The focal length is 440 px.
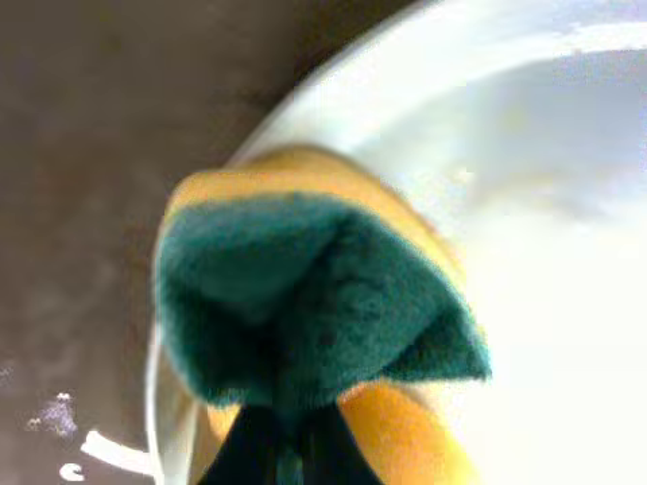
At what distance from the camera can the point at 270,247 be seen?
0.303ft

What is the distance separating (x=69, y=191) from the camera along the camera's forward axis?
10.2 centimetres

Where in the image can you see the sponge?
[307, 310]

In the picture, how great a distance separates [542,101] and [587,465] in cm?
10.1

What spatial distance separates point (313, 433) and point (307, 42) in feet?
0.250

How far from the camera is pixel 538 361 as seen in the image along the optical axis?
0.390 feet

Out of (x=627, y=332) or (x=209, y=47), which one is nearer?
(x=209, y=47)

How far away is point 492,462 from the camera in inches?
5.02

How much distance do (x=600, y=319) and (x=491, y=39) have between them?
0.247ft

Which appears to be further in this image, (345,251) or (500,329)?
(500,329)

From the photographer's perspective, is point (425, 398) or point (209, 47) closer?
point (209, 47)

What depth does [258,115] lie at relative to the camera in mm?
96

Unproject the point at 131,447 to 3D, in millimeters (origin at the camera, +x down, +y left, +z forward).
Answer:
(59, 55, 121)

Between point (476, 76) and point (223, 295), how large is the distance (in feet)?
0.239

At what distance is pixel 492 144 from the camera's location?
10.3cm

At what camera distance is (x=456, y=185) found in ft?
0.348

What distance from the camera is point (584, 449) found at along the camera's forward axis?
0.125m

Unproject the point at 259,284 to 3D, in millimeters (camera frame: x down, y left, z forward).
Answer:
(9, 14, 95)
